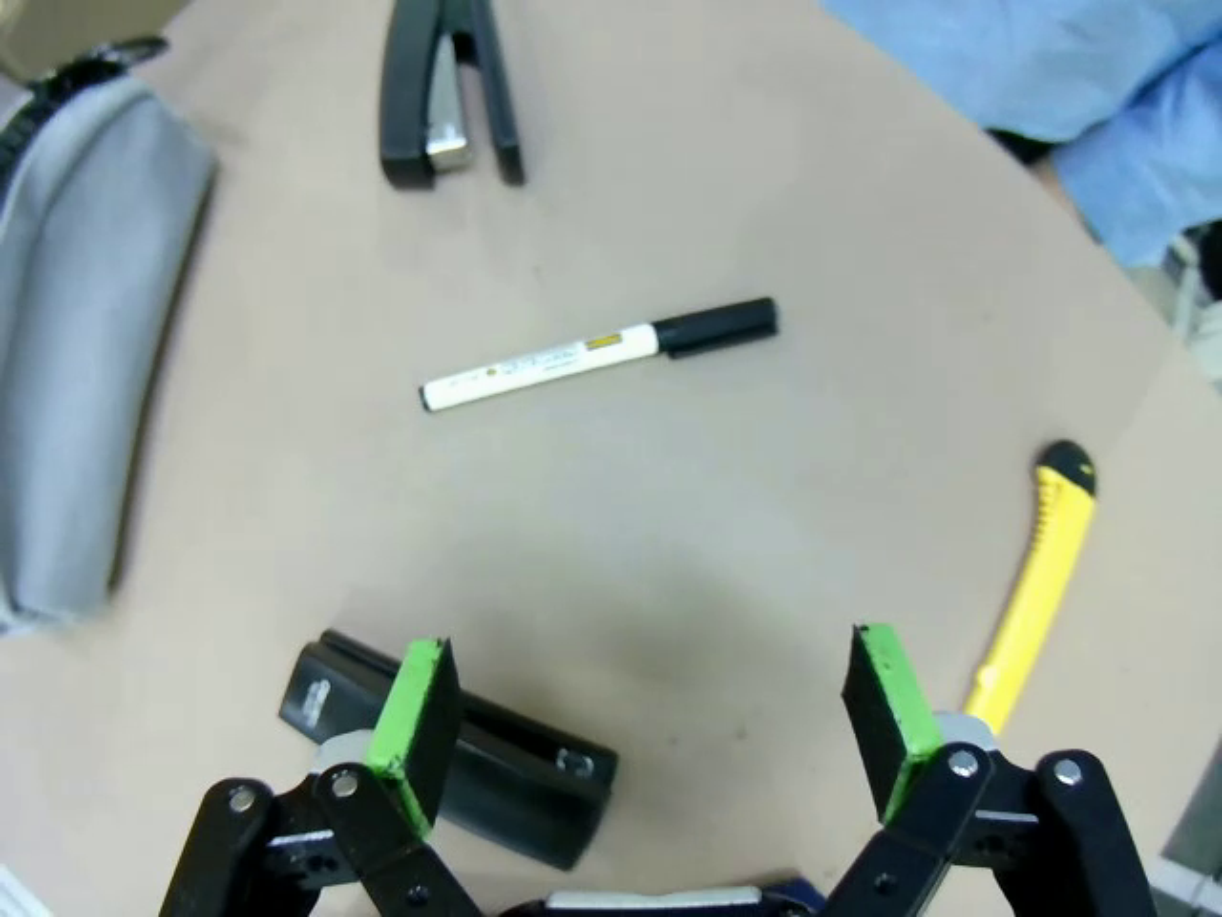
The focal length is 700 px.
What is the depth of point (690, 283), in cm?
26.4
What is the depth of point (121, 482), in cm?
21.9
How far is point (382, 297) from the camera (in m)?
0.25
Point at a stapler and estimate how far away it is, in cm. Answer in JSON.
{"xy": [434, 33], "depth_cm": 23.5}
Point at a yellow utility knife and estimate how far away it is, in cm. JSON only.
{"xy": [1062, 469], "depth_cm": 26.6}
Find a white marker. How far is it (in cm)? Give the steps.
Position in the image: (739, 323)
Opposite edges: (421, 393), (776, 315)
Span in pixels = sqrt((776 - 421)**2 + (393 - 315)**2) = 363 px
Real span ~ 13.6 cm
Depth = focal length * real span / span in pixels = 700 * 13.6 / 363 = 26.2 cm
